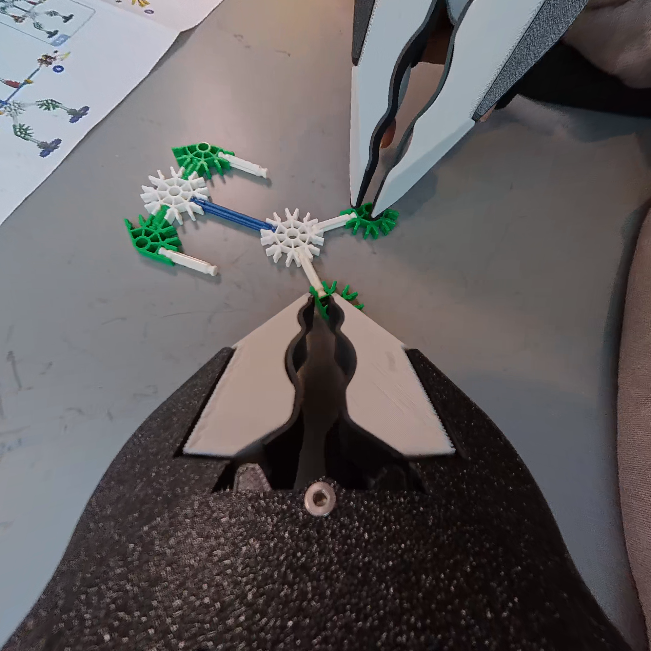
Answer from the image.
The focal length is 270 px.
Input: Find the real distance, not the image one, between pixel (532, 600) and pixel (313, 461). [cm] Digits only.
Output: 10.6
Input: Roughly how much farther back than pixel (313, 461) is pixel (183, 92), in cm? Digits only.
Output: 5.8
Input: Please determine how far apart pixel (378, 99) and pixel (183, 92) are. [cm] Digits only.
Output: 15.1
Input: I'm trying to figure out if pixel (162, 35) or pixel (532, 600) is closer to the camera. Which?
Output: pixel (532, 600)
Input: What depth would a depth sensor at the camera report for pixel (285, 263), in cm? Digits only.
Output: 16.6
Input: Estimate, in the real 3D scene, the distance from pixel (285, 263) to pixel (607, 229). [cm] Digits only.
Output: 23.2
Input: distance camera pixel (378, 99)
[cm] Digits only.
Output: 13.5
Input: Check: pixel (607, 229) nearer than 40 cm to camera?
Output: yes
